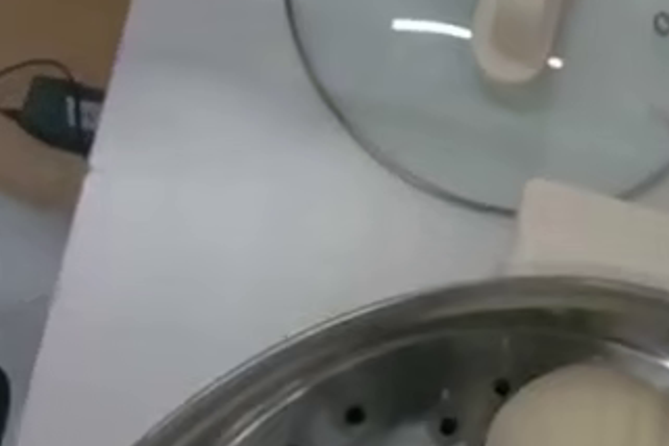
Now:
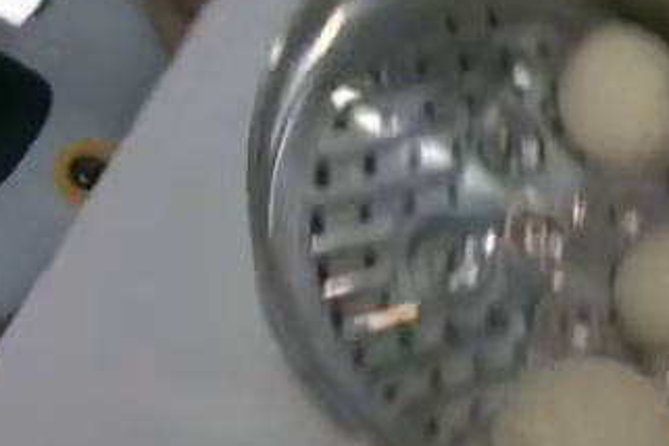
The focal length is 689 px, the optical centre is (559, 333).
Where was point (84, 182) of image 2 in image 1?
out of view
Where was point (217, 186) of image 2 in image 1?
out of view
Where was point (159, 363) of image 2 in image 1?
out of view
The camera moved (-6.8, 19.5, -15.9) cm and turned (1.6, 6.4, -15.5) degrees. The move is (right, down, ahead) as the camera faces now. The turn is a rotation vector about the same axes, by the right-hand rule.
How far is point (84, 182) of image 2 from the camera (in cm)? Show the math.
Same point in image 1: out of view, so can't triangulate
Depth ≈ 89.3 cm
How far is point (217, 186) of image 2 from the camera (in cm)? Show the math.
Same point in image 1: out of view, so can't triangulate
Depth ≈ 47.3 cm
